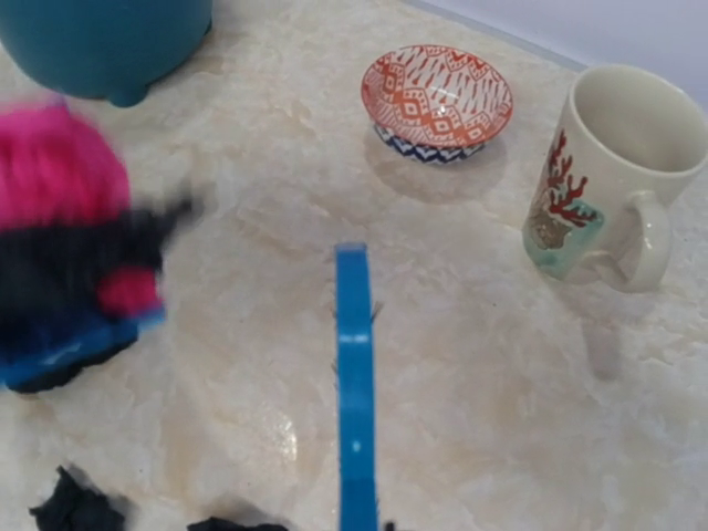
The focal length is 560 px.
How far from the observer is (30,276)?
16.0 cm

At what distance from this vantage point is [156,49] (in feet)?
1.474

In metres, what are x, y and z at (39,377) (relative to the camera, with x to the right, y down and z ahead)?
(-0.203, 0.073, 0.339)

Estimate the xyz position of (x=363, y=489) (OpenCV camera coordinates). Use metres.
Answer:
(0.003, 0.046, 0.113)

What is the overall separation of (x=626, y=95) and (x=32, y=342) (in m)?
0.352

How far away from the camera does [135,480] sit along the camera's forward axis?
1.058 ft

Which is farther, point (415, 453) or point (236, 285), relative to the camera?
point (236, 285)

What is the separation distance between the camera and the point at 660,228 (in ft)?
0.912

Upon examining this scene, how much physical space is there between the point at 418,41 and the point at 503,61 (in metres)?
0.087

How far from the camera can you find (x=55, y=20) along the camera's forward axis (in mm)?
384

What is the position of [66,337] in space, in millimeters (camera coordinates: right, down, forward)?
(-95, 24, 177)

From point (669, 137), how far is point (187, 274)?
341 mm

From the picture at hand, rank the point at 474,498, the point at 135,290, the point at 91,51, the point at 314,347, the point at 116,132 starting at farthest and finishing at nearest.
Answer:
1. the point at 116,132
2. the point at 91,51
3. the point at 314,347
4. the point at 474,498
5. the point at 135,290

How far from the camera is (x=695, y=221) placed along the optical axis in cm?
43.5

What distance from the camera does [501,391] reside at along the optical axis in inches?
14.11

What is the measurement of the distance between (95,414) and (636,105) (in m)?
0.405

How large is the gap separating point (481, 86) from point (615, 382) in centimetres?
25.5

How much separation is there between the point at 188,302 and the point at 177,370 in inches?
1.97

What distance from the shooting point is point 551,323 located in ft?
1.261

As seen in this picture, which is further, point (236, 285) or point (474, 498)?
point (236, 285)

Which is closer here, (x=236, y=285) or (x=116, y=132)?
(x=236, y=285)

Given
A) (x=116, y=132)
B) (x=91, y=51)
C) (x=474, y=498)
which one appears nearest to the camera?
(x=474, y=498)

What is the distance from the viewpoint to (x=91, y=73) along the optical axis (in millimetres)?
440
